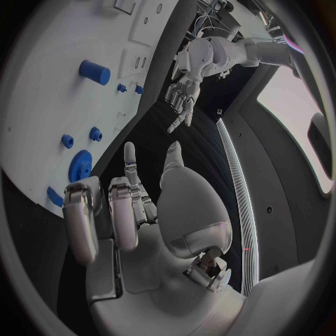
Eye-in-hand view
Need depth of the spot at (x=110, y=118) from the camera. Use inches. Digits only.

7.7

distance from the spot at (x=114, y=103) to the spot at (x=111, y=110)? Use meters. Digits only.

0.014

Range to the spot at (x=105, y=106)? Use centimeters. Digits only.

15.1

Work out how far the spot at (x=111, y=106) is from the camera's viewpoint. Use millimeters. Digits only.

173

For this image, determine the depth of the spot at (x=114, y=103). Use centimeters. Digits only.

17.8

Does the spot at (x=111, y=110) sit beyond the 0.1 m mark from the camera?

yep

